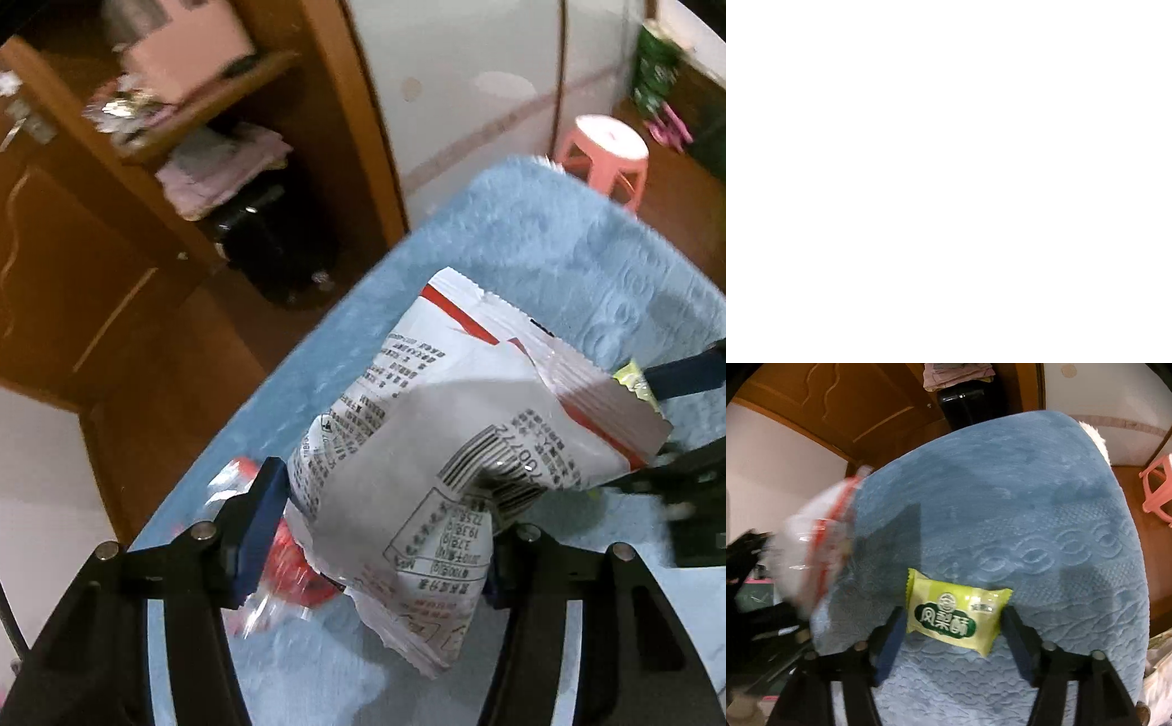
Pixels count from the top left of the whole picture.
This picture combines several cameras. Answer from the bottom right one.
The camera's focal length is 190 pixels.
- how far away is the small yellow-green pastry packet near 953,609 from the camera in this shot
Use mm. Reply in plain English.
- The estimated depth of the small yellow-green pastry packet near 953,609 from the camera is 119 millimeters.
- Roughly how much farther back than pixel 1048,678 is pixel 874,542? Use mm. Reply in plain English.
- Pixel 874,542 sits deeper in the scene than pixel 1048,678, by 118 millimeters.
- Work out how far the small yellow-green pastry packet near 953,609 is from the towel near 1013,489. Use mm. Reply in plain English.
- Measured point to point, the small yellow-green pastry packet near 953,609 and the towel near 1013,489 are 96 millimeters apart.
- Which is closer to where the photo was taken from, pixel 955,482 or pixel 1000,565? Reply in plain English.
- Checking pixel 955,482 against pixel 1000,565, the one with less depth is pixel 1000,565.
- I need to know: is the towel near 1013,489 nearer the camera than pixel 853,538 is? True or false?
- True
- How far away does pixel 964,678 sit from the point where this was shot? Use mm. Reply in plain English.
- The distance between the lens and pixel 964,678 is 113 millimeters.
